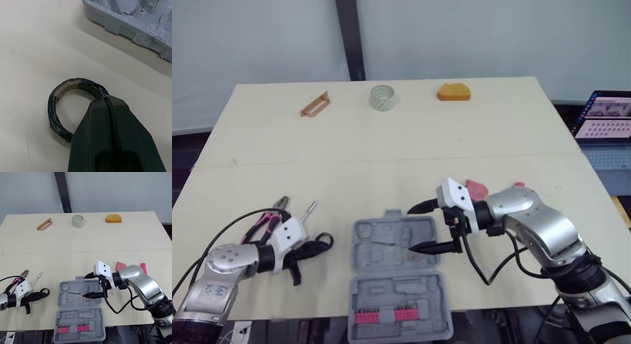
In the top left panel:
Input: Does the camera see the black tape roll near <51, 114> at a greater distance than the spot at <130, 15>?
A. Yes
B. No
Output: B.
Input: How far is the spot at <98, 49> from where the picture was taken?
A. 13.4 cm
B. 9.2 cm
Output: A.
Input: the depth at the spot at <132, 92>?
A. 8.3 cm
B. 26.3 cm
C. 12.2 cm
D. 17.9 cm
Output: C.
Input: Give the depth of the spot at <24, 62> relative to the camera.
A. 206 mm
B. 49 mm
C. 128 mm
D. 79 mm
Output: C.
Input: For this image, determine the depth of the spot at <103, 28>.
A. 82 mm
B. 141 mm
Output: B.
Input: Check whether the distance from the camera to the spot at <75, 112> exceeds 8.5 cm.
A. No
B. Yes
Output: B.
